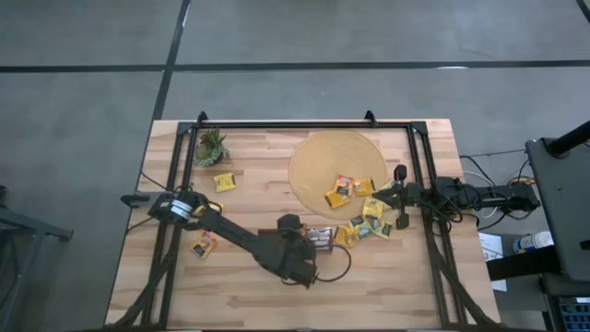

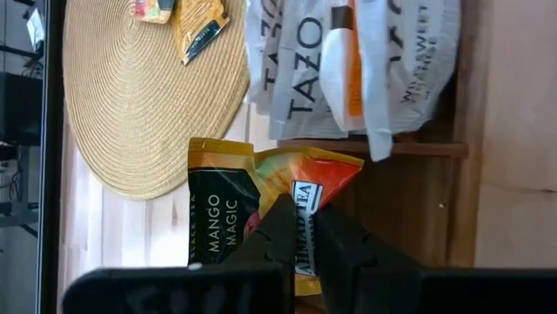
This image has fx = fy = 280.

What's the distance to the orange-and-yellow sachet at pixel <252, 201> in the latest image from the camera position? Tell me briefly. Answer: Around 10.5 centimetres.
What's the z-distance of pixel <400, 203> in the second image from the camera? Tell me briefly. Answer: Somewhere near 14.3 centimetres.
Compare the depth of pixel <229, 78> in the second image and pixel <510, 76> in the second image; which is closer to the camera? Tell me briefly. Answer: The nearer one is pixel <510, 76> in the second image.
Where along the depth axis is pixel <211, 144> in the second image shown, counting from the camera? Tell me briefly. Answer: About 10.7 centimetres.
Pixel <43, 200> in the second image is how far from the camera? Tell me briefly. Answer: The depth is 40.1 centimetres.
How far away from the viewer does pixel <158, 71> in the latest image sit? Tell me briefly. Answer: Pixel <158, 71> in the latest image sits about 26.7 centimetres away.
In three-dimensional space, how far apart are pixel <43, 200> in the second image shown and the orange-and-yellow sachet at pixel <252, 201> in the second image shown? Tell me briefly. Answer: approx 44.6 centimetres
